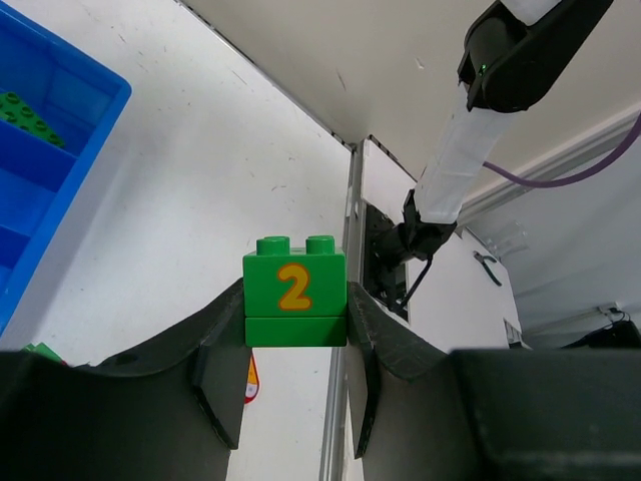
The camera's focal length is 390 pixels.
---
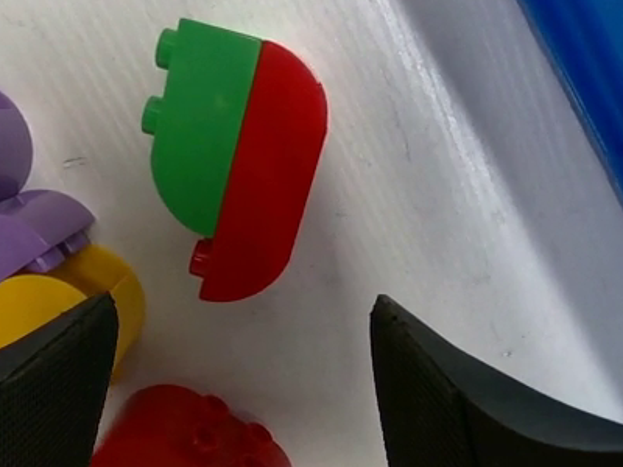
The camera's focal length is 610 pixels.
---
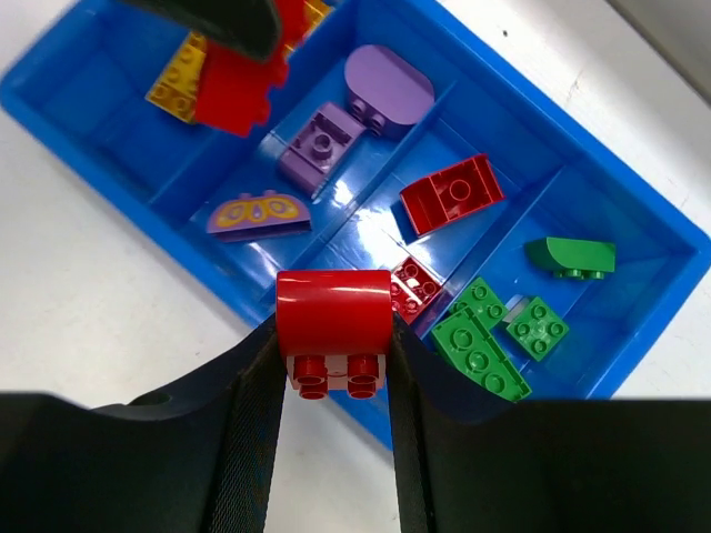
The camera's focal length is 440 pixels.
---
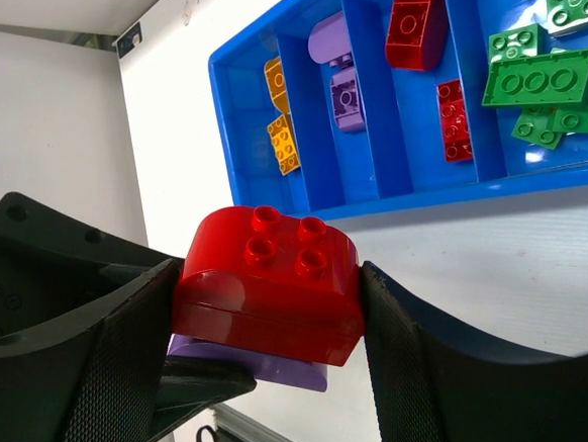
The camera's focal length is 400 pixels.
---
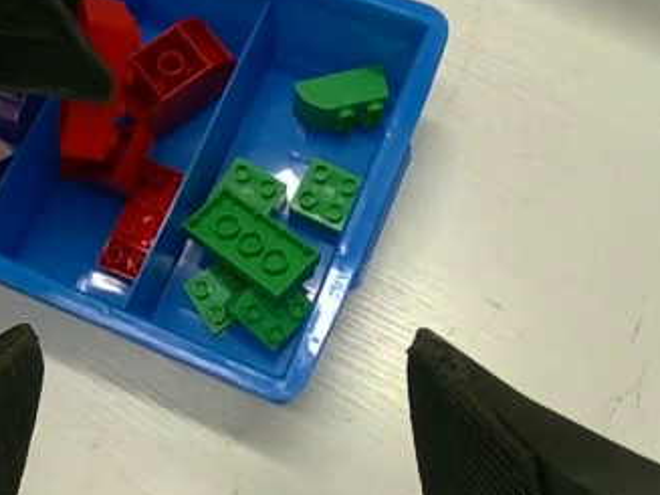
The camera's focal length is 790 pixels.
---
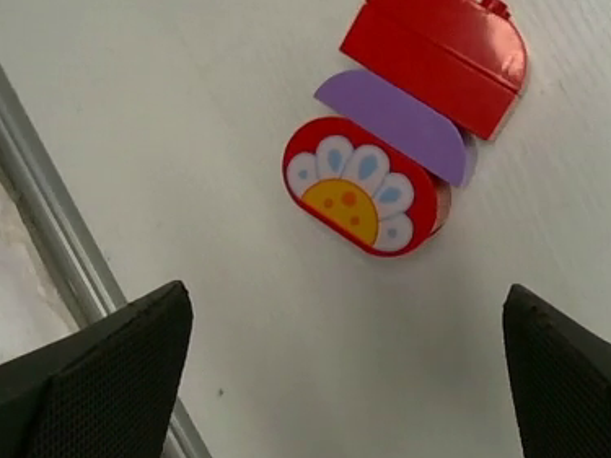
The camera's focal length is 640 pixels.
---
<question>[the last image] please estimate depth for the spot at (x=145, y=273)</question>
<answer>about 31.3 centimetres</answer>
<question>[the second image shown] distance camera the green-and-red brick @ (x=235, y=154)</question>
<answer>about 13.9 centimetres</answer>
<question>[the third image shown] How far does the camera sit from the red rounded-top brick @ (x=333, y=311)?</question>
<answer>about 11.7 centimetres</answer>
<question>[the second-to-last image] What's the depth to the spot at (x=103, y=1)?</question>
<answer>about 33.9 centimetres</answer>
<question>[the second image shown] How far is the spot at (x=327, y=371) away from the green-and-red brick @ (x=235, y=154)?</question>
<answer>about 8.0 centimetres</answer>
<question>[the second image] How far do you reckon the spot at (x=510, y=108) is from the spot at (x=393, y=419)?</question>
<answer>about 9.1 centimetres</answer>
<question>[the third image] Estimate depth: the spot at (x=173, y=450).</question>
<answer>about 5.4 centimetres</answer>
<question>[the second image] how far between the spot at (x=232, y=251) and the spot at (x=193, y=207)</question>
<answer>about 1.4 centimetres</answer>
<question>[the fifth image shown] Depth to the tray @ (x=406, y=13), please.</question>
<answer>about 37.9 centimetres</answer>
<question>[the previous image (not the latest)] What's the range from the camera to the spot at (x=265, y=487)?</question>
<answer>about 40.0 centimetres</answer>
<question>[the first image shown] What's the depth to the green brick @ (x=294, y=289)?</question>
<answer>about 12.2 centimetres</answer>
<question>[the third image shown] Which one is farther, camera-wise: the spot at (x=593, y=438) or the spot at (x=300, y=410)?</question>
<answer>the spot at (x=300, y=410)</answer>
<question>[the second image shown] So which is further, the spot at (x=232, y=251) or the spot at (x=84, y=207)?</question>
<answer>the spot at (x=84, y=207)</answer>
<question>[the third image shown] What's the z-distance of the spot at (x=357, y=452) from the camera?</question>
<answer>about 29.7 centimetres</answer>
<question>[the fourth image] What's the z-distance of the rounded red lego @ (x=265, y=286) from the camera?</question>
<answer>about 11.9 centimetres</answer>
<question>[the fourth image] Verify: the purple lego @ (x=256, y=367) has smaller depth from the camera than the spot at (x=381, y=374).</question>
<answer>no</answer>
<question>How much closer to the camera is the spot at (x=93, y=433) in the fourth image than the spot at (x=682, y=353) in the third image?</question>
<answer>23.3 centimetres</answer>
